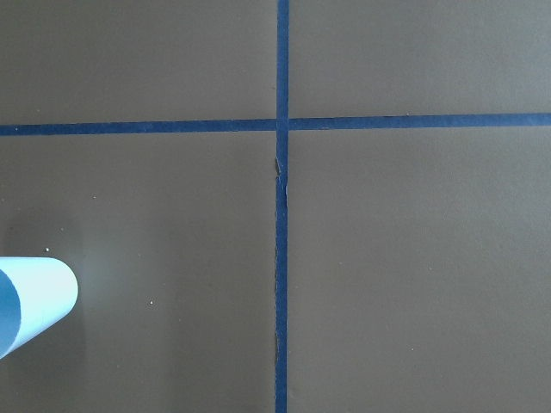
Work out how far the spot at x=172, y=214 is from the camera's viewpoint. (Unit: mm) That's 351 millimeters.
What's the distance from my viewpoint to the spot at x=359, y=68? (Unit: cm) Approximately 33.4 centimeters.
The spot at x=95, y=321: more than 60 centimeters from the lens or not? No.
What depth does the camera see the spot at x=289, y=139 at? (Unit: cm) Roughly 34.0 centimeters from the viewpoint.
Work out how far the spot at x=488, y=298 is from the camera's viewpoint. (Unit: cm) It's 32.4 centimeters away.
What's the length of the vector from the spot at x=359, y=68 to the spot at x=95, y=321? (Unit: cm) I'd say 32.2 centimeters.
